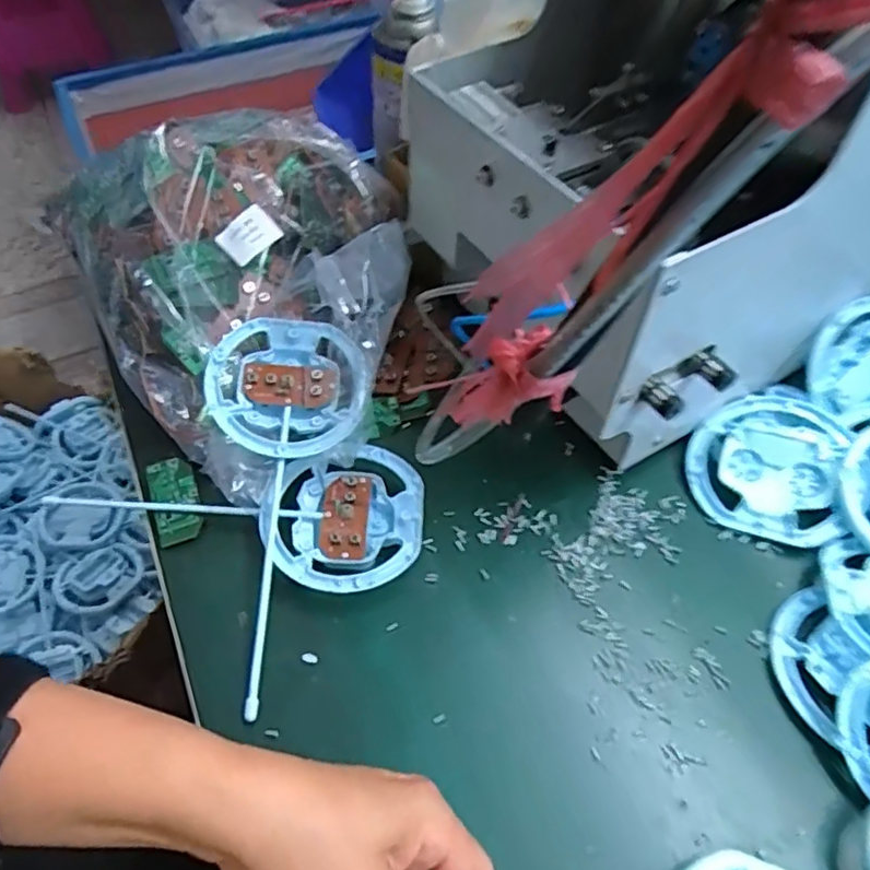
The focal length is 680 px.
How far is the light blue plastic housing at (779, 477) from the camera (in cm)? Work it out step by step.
Endpoints: (684, 454), (845, 454)
Actual span ≈ 10.9 cm
Apparent span = 845 - 684 = 161 px
Distance = focal length × actual span / apparent span = 680 × 10.9 / 161 = 46.0 cm
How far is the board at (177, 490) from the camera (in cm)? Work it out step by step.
Endpoints: (163, 459), (185, 542)
Actual span ≈ 5.7 cm
Apparent span = √((185 - 163)² + (542 - 459)²) = 86 px
Distance = focal length × actual span / apparent span = 680 × 5.7 / 86 = 45.1 cm
